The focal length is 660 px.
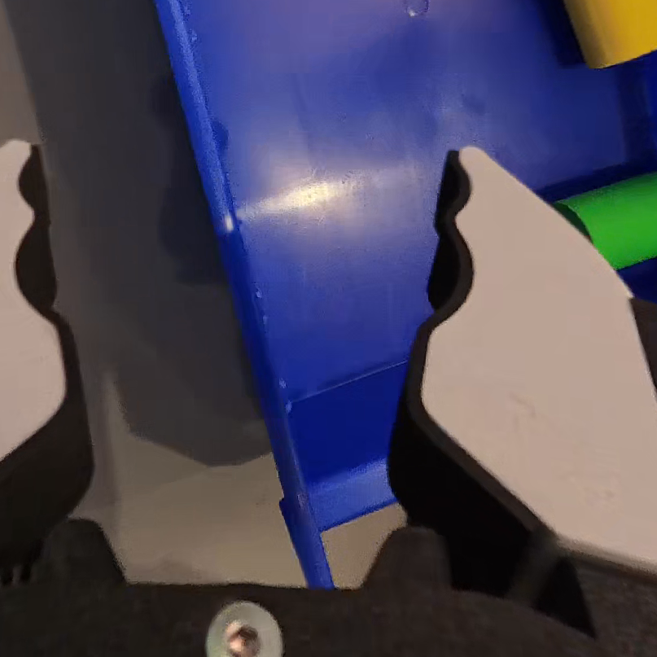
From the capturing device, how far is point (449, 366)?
83 mm

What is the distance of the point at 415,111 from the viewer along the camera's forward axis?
0.239 metres

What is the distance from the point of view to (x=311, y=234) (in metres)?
0.238

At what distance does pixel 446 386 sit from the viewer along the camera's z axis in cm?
8.1

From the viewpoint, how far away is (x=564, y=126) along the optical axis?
262 millimetres

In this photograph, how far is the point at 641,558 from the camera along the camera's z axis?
6.9 cm

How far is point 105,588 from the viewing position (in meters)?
0.057

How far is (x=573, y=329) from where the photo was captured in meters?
0.090
